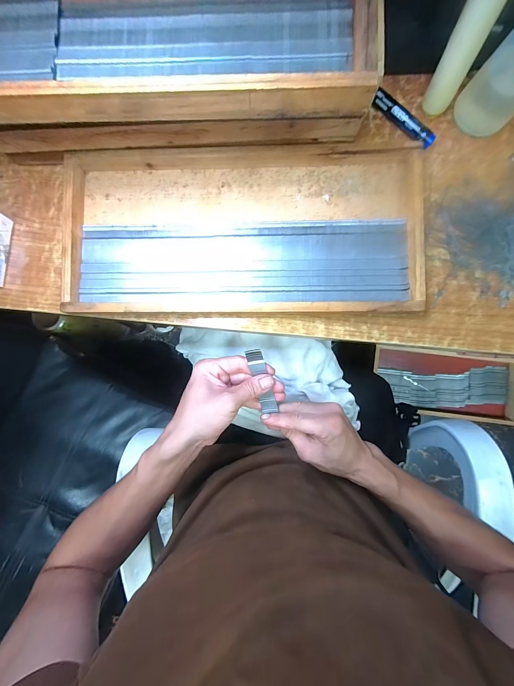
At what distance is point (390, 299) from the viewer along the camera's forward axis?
32.5 cm

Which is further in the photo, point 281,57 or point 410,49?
point 410,49

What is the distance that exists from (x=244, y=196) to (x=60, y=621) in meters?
0.48

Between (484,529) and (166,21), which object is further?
(484,529)

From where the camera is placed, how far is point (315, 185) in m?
0.34

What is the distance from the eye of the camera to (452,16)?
259mm

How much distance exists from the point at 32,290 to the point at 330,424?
415 mm

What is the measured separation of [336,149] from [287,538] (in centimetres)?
43.0

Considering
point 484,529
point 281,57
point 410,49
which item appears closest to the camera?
point 281,57

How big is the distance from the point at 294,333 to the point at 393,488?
22.4cm

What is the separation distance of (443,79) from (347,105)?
18.8 centimetres

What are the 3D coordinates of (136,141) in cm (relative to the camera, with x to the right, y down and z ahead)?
(-14.0, -23.3, 31.1)

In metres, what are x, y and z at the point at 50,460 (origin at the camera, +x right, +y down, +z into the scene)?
(-0.539, 0.308, 0.701)

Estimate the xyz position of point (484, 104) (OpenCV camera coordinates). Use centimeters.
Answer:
(26.2, -27.4, 30.8)

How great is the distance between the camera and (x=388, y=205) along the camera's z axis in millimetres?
333

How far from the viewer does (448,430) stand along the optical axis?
1.510 feet

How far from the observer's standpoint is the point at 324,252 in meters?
0.33

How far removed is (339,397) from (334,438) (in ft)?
0.30

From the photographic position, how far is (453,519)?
12.97 inches

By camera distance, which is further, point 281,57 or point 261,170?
point 261,170

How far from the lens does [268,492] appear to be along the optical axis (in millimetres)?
353

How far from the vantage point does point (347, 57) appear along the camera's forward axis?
0.764ft

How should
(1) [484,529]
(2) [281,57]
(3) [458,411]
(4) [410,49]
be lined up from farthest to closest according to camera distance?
(3) [458,411]
(1) [484,529]
(4) [410,49]
(2) [281,57]
